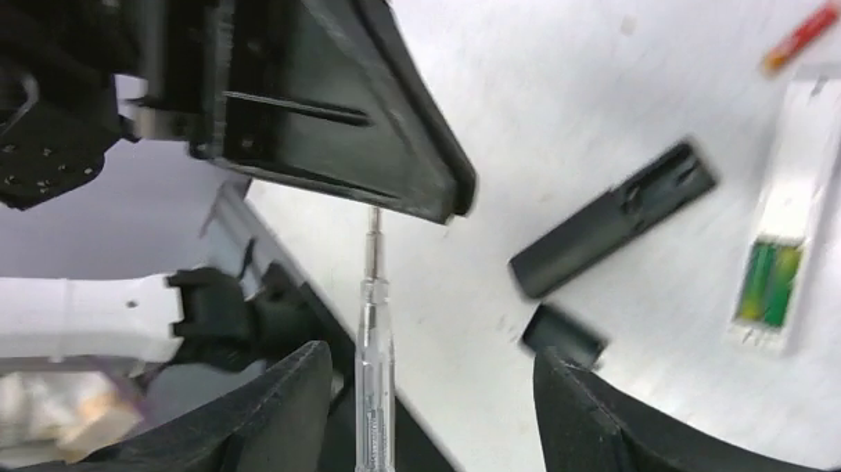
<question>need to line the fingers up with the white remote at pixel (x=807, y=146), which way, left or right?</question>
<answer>Right, no doubt.</answer>
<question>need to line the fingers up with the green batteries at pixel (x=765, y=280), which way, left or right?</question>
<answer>Right, no doubt.</answer>
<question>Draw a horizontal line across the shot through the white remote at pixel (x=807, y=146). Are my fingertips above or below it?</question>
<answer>In the shot, the fingertips are below the white remote at pixel (x=807, y=146).</answer>
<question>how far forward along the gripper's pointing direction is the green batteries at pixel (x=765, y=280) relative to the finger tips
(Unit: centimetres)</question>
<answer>The green batteries at pixel (x=765, y=280) is 10.7cm ahead.</answer>
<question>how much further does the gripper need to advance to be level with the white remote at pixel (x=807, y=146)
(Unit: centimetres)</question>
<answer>Close to 15.9cm.</answer>
